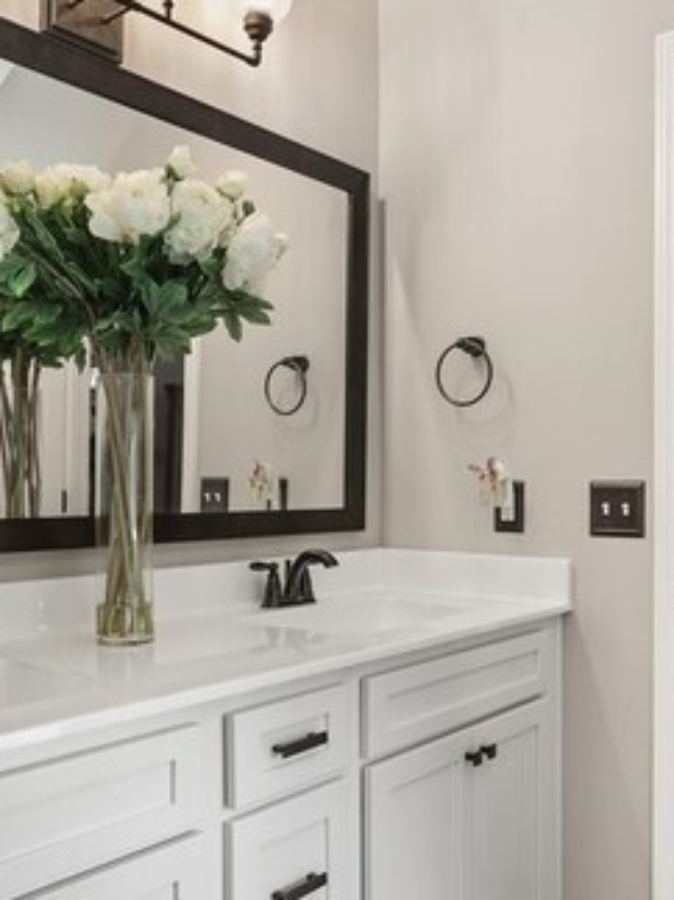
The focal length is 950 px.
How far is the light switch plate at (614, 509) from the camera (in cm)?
210.4
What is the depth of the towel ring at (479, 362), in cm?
231.8
